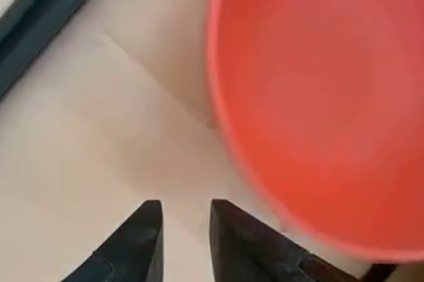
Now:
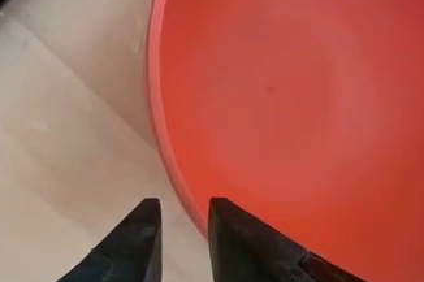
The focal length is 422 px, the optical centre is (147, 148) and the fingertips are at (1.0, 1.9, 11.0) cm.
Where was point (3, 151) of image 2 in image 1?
[85, 137]
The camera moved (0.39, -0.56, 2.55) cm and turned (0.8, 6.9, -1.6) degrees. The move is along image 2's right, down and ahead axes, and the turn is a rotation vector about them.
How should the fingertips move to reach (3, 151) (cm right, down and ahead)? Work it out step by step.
Same point in image 1: (85, 137)
Lens distortion: small
Corrected for the turn = (85, 137) rotated by (-0.8, -6.9, 1.6) degrees = (32, 140)
Disparity in x = 32 - 3 = 29 px
Pixels from centre = 32 - 147 = -115 px
Depth = (focal length * move right - pixels from centre * move ahead) / disparity = (422 * 0.39 - (-115) * 2.55) / 29 = (164.58 - (-293.25)) / 29 = 457.83 / 29 = 15.8 cm
Right of the camera = (x - centre x) * depth / focal length = (3 - 147) * 15.8 / 422 = -5.4 cm
Down from the camera = (y - centre y) * depth / focal length = (151 - 148) * 15.8 / 422 = 0.1 cm
Offset = (right, down, depth) - fingertips = (-5.4, 0.1, 15.8) - (1.0, 1.9, 11.0) = (-6.4, -1.8, 4.8) cm
Between the fingers? no
